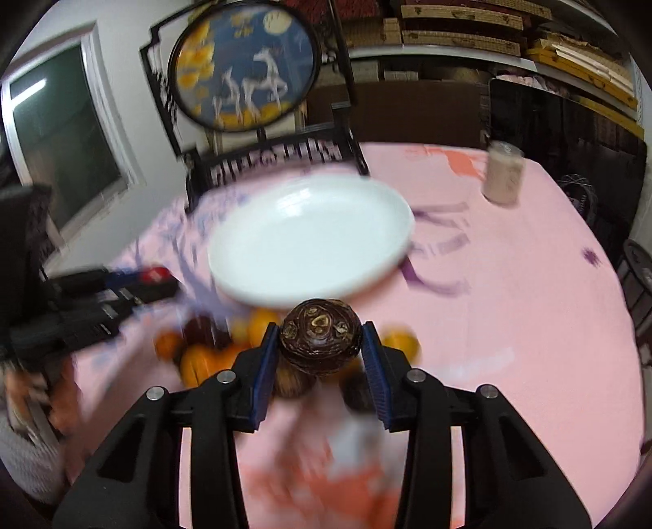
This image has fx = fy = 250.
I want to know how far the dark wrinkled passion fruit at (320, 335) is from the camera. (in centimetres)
about 11.3 centimetres

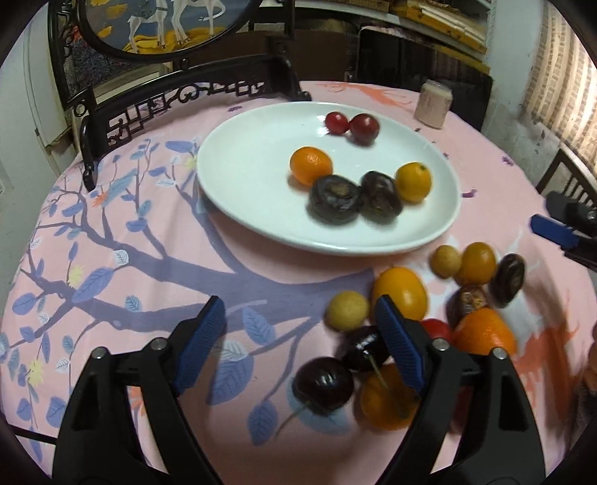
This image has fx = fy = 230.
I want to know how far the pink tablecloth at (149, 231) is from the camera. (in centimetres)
about 17.1 centimetres

